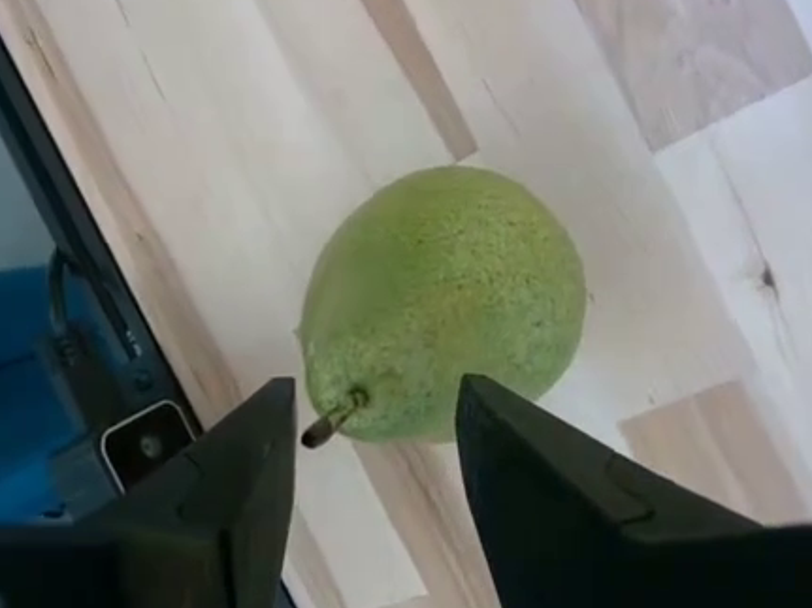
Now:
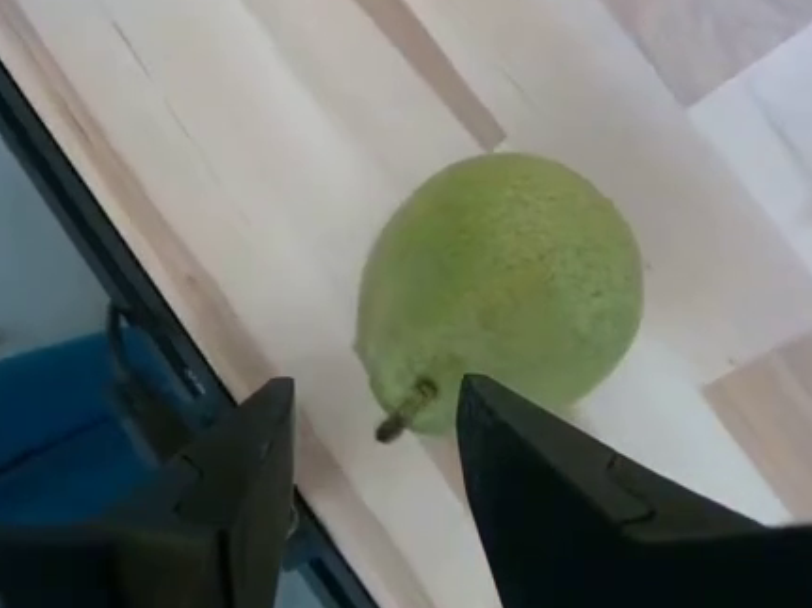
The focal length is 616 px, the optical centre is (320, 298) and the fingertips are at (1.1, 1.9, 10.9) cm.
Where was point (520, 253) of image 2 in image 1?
[472, 273]
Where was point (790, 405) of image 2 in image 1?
[697, 449]
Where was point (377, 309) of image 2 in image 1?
[323, 307]
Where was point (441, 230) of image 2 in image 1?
[398, 239]
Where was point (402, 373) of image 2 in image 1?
[338, 377]
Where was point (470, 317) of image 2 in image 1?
[412, 331]
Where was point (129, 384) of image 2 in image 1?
[65, 338]
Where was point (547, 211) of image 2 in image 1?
[505, 235]
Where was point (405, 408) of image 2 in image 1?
[335, 413]
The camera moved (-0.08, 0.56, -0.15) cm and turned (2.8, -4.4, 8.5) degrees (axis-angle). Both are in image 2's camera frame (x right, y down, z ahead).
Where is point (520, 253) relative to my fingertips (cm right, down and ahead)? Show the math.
In image 1: (472, 273)
Lens distortion: small
Corrected for the turn = (472, 273) rotated by (-2.8, 4.4, -8.5) degrees = (520, 277)
Shift in y = 277 - 253 = 24 px
Pixels from centre = 277 - 298 = -21 px
Depth = (focal length * move down - pixels from centre * move ahead) / shift = (616 * 0.56 - (-21) * (-0.15)) / 24 = (344.96 - 3.15) / 24 = 341.81 / 24 = 14.2 cm
Right of the camera = (x - centre x) * depth / focal length = (520 - 320) * 14.2 / 616 = 4.6 cm
Down from the camera = (y - centre y) * depth / focal length = (253 - 298) * 14.2 / 616 = -1.0 cm
From the fingertips = (right, down, depth) - fingertips = (4.6, -1.0, 14.2) - (1.1, 1.9, 10.9) = (3.5, -2.9, 3.3) cm
Between the fingers? no
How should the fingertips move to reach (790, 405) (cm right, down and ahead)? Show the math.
In image 1: (697, 449)
Lens distortion: small
Corrected for the turn = (697, 449) rotated by (-2.8, 4.4, -8.5) degrees = (792, 425)
Shift in y = 425 - 405 = 20 px
Pixels from centre = 425 - 298 = 127 px
Depth = (focal length * move down - pixels from centre * move ahead) / shift = (616 * 0.56 - 127 * (-0.15)) / 20 = (344.96 - (-19.05)) / 20 = 364.01 / 20 = 18.2 cm
Right of the camera: about 14.1 cm
Down from the camera: about 3.2 cm
From the fingertips = (right, down, depth) - fingertips = (14.1, 3.2, 18.2) - (1.1, 1.9, 10.9) = (13.0, 1.3, 7.3) cm
Between the fingers? no
